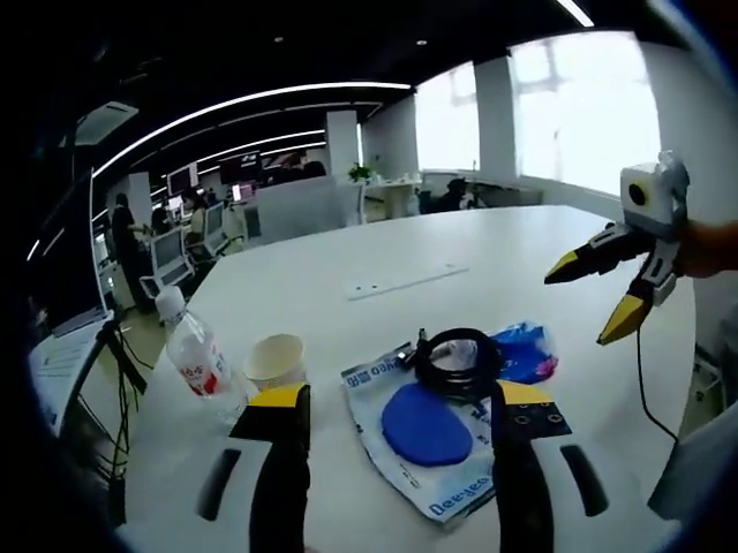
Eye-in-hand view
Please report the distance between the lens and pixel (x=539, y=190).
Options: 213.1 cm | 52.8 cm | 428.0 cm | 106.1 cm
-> 213.1 cm
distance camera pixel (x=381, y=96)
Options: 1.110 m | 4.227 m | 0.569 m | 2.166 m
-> 4.227 m
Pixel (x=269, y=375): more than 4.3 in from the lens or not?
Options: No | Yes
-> Yes
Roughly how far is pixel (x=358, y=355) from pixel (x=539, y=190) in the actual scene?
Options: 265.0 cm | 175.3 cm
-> 265.0 cm
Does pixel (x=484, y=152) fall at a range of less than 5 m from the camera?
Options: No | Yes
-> Yes
